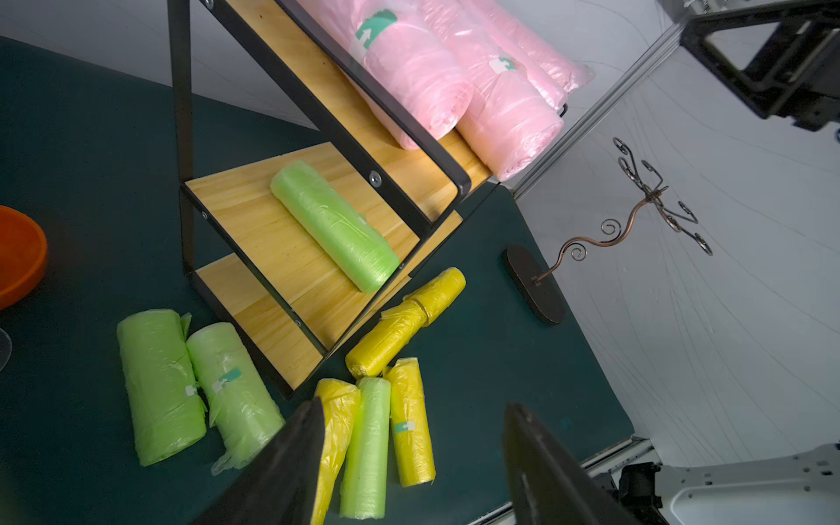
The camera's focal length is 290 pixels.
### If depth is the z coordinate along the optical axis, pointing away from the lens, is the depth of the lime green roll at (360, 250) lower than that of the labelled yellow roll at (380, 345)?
Yes

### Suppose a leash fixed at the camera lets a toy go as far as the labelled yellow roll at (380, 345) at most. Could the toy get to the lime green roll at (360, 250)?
Yes

